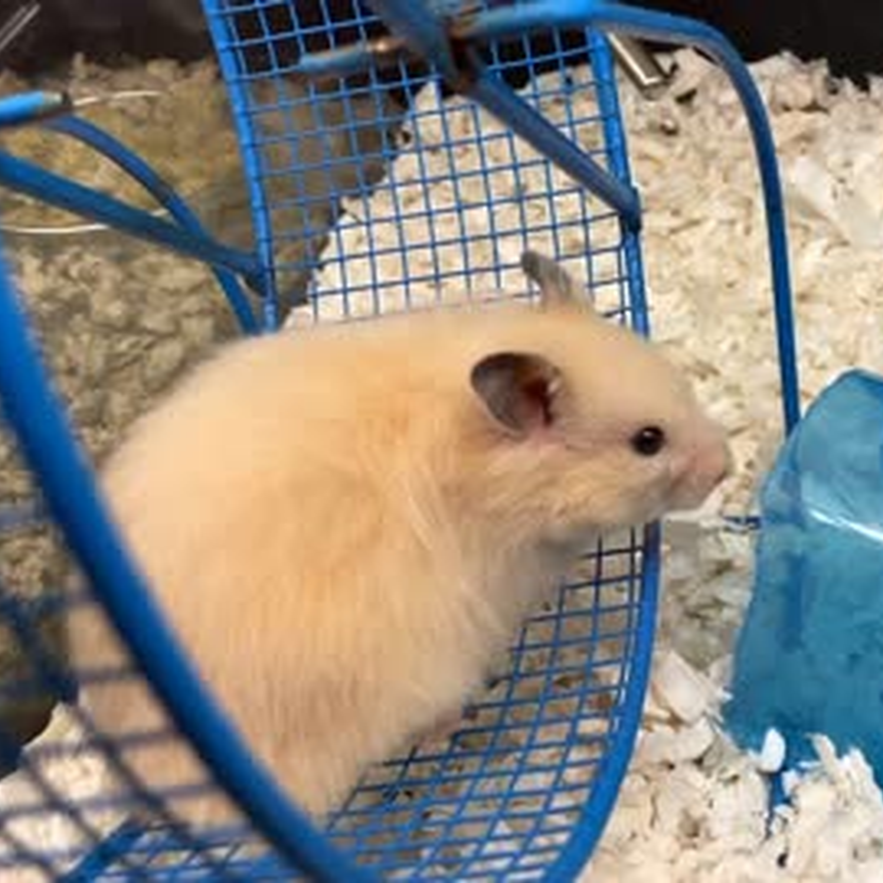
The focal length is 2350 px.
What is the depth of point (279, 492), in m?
0.426
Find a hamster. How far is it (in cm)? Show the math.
Position in the image: (380, 521)
Opposite edges: (86, 711), (655, 351)
Size in the image = sqrt((655 - 86)^2 + (711 - 351)^2) = 673 px
Real size ≈ 12.5 cm
Distance from the camera = focal length * real size / size in the image = 2350 * 12.5 / 673 = 43.6 cm
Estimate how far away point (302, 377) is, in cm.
44.6
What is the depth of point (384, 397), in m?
0.444
